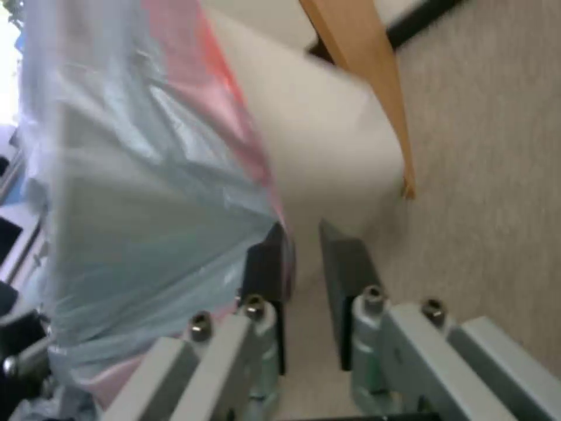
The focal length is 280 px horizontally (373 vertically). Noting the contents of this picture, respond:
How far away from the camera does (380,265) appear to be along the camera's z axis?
49.2cm

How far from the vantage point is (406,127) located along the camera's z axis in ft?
1.808

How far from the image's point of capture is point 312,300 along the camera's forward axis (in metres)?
0.561

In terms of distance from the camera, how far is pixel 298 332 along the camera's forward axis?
1.808ft

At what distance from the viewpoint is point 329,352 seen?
491 mm

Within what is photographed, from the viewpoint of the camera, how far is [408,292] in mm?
441
